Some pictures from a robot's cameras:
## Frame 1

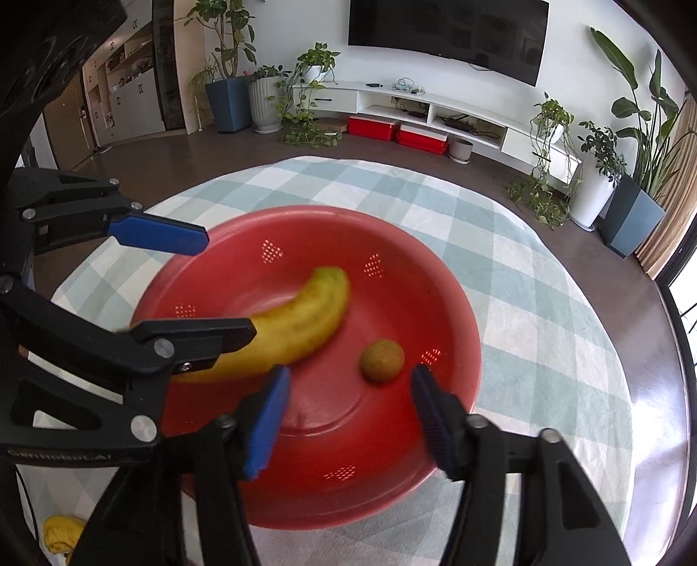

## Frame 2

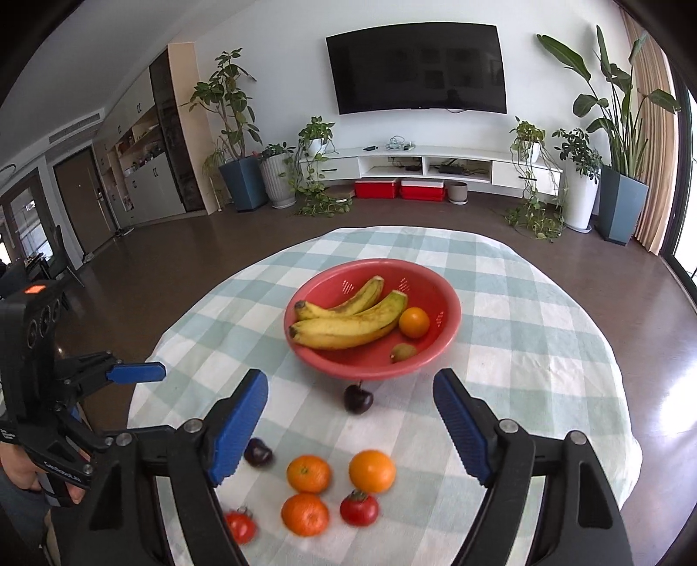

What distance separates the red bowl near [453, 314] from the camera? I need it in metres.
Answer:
approx. 0.265 m
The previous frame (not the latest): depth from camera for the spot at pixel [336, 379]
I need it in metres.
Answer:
approx. 0.166 m
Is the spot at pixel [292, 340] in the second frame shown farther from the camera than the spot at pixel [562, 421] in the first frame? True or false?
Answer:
true
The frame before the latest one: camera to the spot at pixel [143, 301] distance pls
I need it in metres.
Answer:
approx. 0.126 m
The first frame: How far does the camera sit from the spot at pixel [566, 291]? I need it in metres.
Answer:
approx. 0.230 m
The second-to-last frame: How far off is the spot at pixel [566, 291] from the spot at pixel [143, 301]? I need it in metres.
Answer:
approx. 0.385 m
